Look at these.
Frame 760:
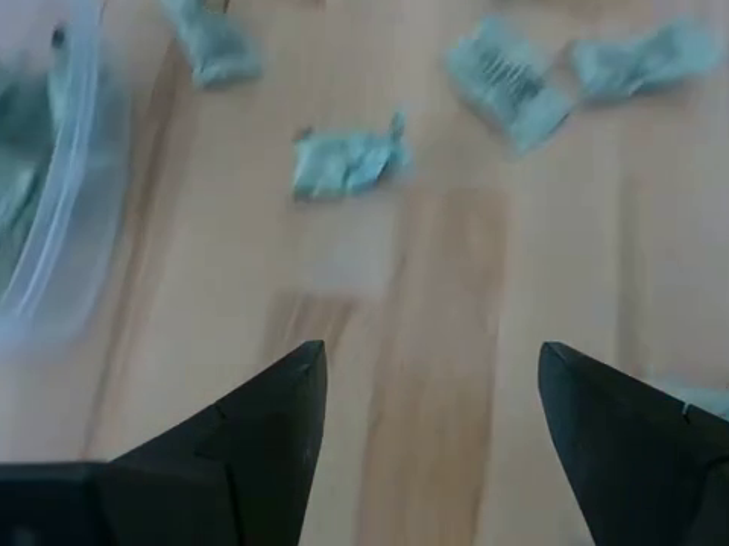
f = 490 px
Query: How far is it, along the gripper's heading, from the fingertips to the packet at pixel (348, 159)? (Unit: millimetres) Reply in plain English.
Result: It's 97mm.
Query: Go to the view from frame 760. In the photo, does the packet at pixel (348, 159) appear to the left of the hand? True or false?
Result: true
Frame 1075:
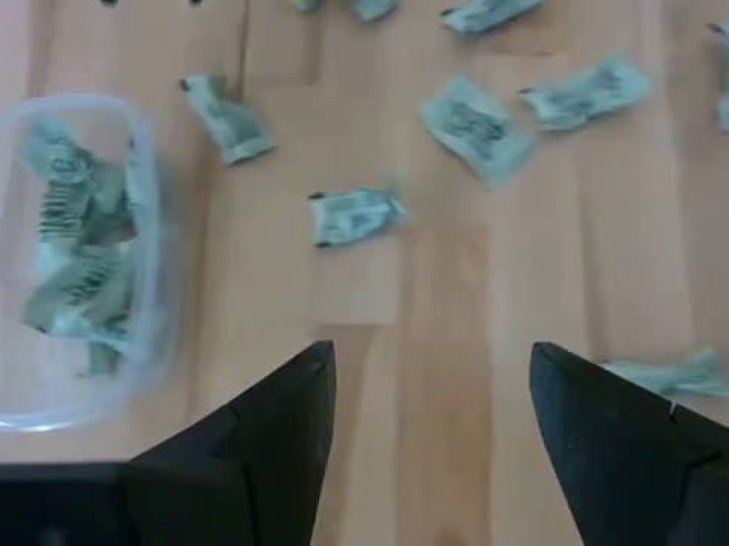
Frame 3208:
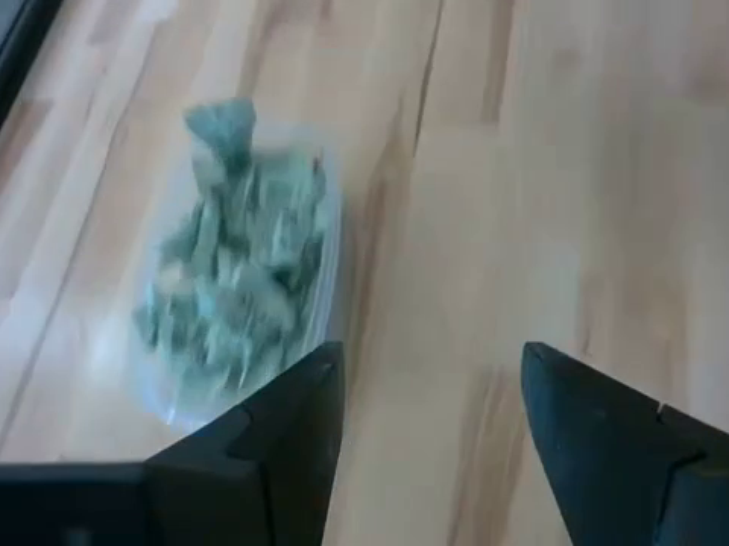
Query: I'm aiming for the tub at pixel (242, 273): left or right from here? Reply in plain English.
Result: The answer is left.
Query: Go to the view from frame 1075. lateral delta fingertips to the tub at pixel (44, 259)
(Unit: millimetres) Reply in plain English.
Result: Should be 167mm left.
